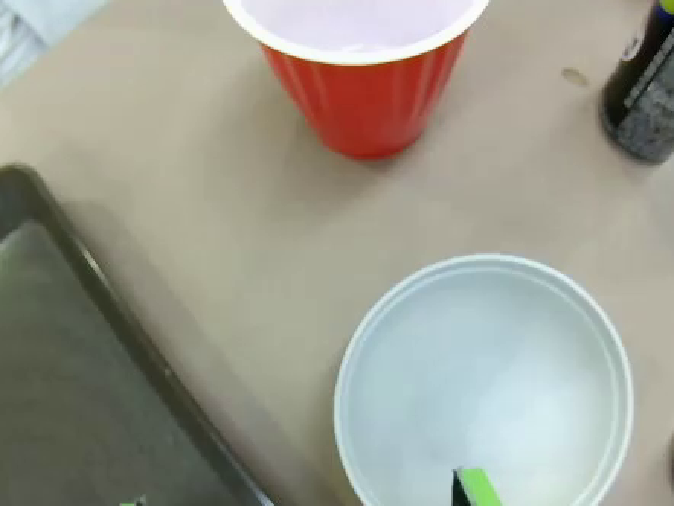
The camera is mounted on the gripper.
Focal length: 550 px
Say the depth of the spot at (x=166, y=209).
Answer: 0.261 m.
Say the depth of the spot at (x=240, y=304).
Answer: 0.250 m.
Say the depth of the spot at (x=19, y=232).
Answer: 0.244 m.
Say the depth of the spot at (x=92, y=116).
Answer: 0.275 m.
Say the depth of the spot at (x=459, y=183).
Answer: 0.274 m.
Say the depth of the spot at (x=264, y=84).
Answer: 0.282 m.
